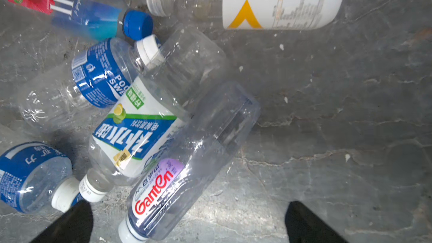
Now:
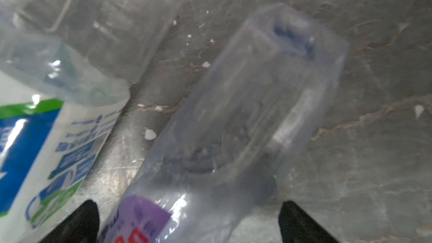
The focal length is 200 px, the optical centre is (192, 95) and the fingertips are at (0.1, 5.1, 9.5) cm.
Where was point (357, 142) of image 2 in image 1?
[311, 169]
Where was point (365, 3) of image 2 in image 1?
[319, 94]
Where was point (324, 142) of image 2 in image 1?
[293, 165]
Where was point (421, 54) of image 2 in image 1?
[349, 126]
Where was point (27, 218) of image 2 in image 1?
[144, 165]
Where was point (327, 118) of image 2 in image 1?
[295, 152]
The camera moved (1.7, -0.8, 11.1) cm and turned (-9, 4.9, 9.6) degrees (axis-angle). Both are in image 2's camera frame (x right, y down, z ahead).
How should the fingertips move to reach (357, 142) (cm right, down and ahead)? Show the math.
Same point in image 1: (311, 169)
Lens distortion: small
Without the rotation = (311, 169) rotated by (9, -4.9, -9.6) degrees = (292, 115)
Shift in x = 292 - 357 = -65 px
Pixels from centre = 292 - 192 = 100 px
Depth = (focal length * move right - pixels from centre * move ahead) / shift = (200 * 1.7 - 100 * 11.1) / (-65) = (340 - 1110) / (-65) = -770 / (-65) = 11.8 cm
Right of the camera: about 9.8 cm
Down from the camera: about 2.6 cm
From the fingertips = (right, down, depth) - fingertips = (9.8, 2.6, 11.8) - (0.1, 5.1, 9.5) = (9.7, -2.5, 2.3) cm
Between the fingers? no
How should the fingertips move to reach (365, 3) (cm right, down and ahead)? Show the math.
Same point in image 1: (319, 94)
Lens distortion: small
Without the rotation = (319, 94) rotated by (9, -4.9, -9.6) degrees = (294, 44)
Shift in x = 294 - 365 = -71 px
Pixels from centre = 294 - 192 = 102 px
Depth = (focal length * move right - pixels from centre * move ahead) / shift = (200 * 1.7 - 102 * 11.1) / (-71) = (340 - 1132.2) / (-71) = -792.2 / (-71) = 11.2 cm
Right of the camera: about 9.7 cm
Down from the camera: about -4.7 cm
From the fingertips = (right, down, depth) - fingertips = (9.7, -4.7, 11.2) - (0.1, 5.1, 9.5) = (9.6, -9.8, 1.7) cm
Between the fingers? no
